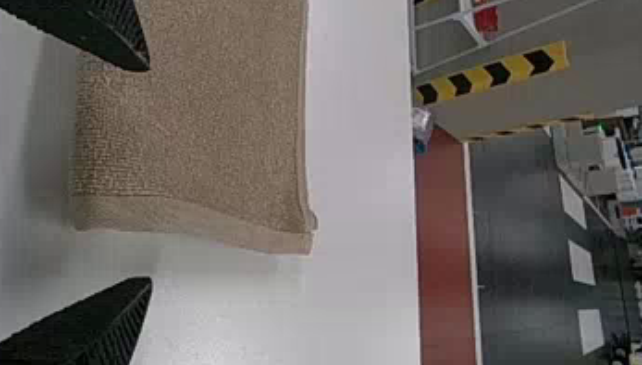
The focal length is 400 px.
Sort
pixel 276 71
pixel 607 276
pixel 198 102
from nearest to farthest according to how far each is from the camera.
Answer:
1. pixel 198 102
2. pixel 276 71
3. pixel 607 276

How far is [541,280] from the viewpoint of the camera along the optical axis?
4245 millimetres

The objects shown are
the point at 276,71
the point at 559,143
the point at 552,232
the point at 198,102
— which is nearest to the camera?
the point at 198,102

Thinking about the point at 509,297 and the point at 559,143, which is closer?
the point at 509,297

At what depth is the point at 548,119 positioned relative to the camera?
8.043 ft

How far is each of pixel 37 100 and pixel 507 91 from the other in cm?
232.2

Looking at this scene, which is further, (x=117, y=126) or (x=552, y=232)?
(x=552, y=232)

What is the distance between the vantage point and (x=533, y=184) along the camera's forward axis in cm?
459.3

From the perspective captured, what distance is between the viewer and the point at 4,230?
159 mm

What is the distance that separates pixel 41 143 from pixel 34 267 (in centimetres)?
5.4

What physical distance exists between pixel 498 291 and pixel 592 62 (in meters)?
1.880

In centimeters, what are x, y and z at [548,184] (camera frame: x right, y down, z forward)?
(296.0, 2.2, 527.7)

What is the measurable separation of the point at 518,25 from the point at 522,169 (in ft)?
8.710

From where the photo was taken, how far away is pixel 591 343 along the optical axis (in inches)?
230.58

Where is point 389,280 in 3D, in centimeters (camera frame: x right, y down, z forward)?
(6.4, 9.2, 38.0)

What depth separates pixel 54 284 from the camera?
170 mm

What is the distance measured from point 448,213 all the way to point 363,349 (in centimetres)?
237.5

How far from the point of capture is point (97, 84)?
7.31 inches

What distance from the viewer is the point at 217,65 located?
0.796ft

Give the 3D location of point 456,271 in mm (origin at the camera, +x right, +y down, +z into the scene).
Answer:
(841, 554, 2537)

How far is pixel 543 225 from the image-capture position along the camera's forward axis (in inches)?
184.14

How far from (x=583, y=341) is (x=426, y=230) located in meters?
4.733
